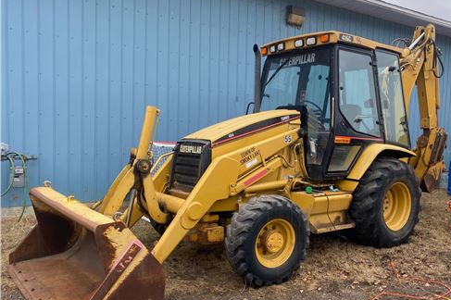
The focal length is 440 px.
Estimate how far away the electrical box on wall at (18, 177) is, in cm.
618.0
